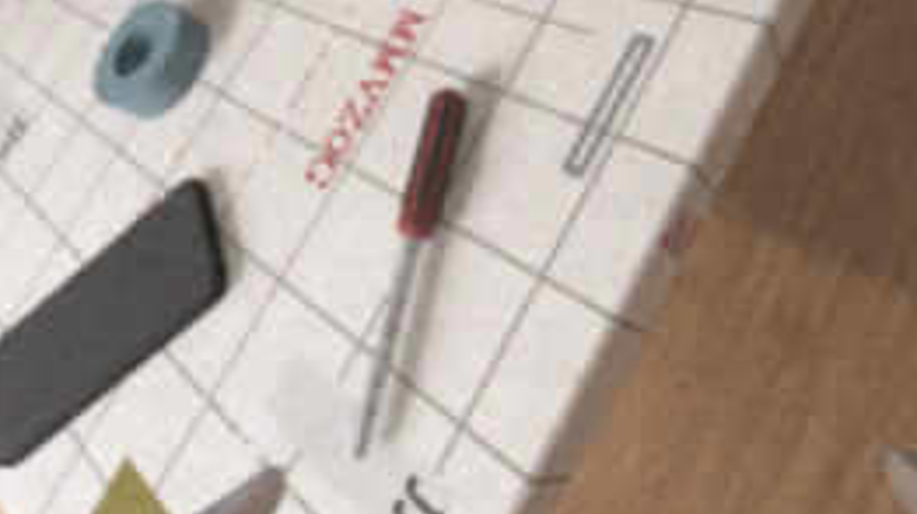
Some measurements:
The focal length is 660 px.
Q: I'm trying to aim at the screwdriver — tell me the sideways and up/down shift. A rough figure will do. Use a full sentence.
A: Depth aside, aligning with the screwdriver needs a move of 5 cm to the left and 1 cm up.
Q: How far forward, along the gripper's axis, is the screwdriver from the tips of the jaws? A rough figure will do. Use a full sentence.
A: The gripper's remaining advance to be level with the screwdriver is 12 cm.
Q: Need the left-right offset of the phone wrt the fingertips. A rough figure will do. Use a full sentence.
A: For the fingers to line up with the phone, the hand should shift 21 cm to the left.
Q: How far should you strafe to line up with the roll of tape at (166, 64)? A rough figure will do. Use a full sentence.
A: To line the gripper up with the roll of tape, it needs to move 20 cm to the left.
